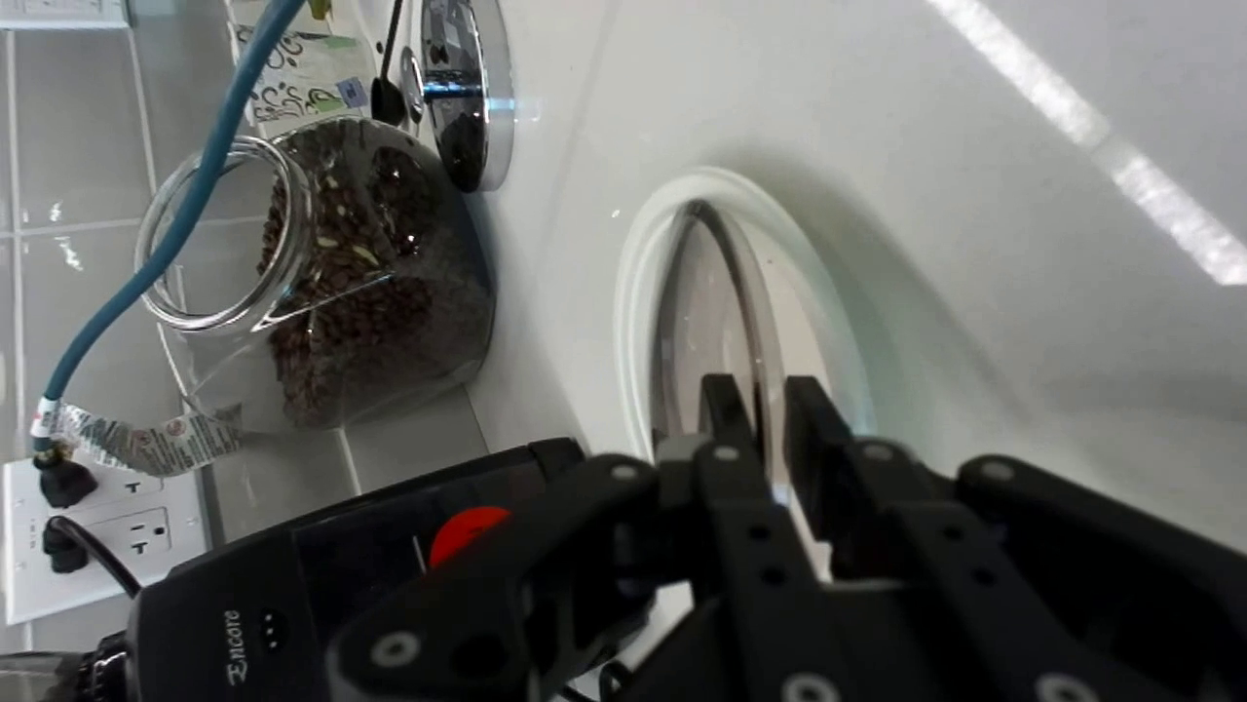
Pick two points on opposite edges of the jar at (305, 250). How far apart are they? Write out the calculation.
Physical size ~ 19.9 cm
Opposite edges: (272, 140), (357, 418)
Apparent size = sqrt((357 - 272)**2 + (418 - 140)**2) = 291 px
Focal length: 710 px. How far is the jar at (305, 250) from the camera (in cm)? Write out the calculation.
Distance from the camera = focal length * physical size / apparent size = 710 * 19.9 / 291 = 48.6 cm
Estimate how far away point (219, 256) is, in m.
0.652
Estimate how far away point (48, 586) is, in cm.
46.0
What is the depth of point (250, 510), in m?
0.525
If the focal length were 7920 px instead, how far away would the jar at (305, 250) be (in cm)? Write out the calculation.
Distance from the camera = focal length * physical size / apparent size = 7920 * 19.9 / 291 = 541.6 cm
